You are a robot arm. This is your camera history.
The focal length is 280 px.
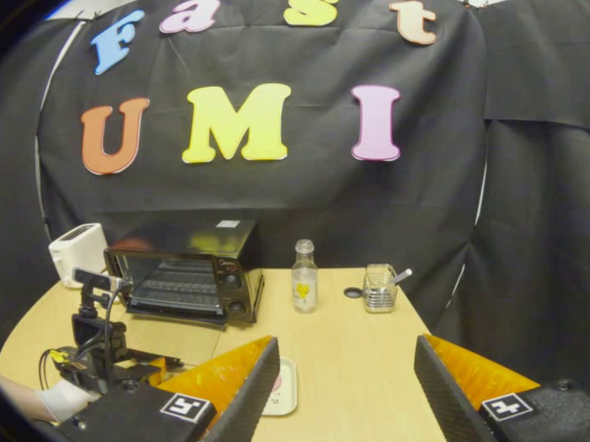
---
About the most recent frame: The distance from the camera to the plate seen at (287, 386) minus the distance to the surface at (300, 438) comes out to 0.12 metres.
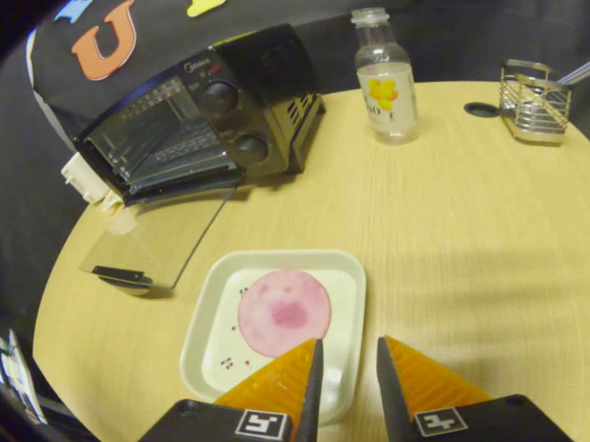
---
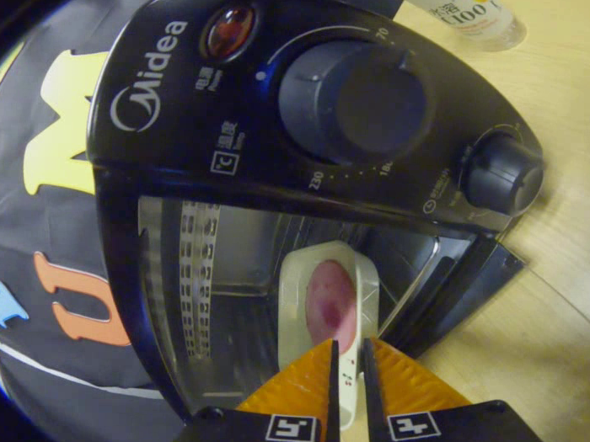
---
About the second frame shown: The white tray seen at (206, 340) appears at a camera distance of 0.21 metres.
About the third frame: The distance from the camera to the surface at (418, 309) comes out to 0.15 metres.
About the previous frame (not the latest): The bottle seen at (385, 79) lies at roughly 0.23 metres from the camera.
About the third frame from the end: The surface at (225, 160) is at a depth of 0.86 metres.
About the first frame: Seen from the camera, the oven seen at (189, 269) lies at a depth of 0.74 metres.
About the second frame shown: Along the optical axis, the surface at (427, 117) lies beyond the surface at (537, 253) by 0.18 metres.
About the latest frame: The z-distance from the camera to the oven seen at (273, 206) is 0.07 metres.
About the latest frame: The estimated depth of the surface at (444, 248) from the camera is 0.13 metres.
